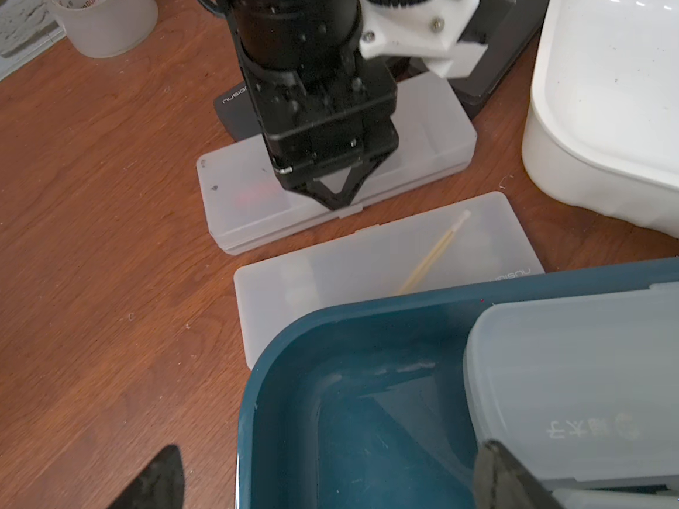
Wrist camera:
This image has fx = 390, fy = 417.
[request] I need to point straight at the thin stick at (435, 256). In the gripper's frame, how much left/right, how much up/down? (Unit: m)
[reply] right 0.068, down 0.041
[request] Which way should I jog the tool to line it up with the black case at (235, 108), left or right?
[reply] left
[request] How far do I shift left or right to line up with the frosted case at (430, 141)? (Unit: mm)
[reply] right 70
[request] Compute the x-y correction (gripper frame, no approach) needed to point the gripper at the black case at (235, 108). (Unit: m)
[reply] left 0.088, up 0.032
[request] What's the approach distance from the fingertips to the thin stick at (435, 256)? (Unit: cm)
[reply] 17.7
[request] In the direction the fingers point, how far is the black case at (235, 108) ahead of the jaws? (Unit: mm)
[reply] 292
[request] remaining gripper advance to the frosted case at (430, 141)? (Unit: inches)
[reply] 9.2
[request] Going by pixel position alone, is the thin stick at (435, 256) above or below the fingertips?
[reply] above
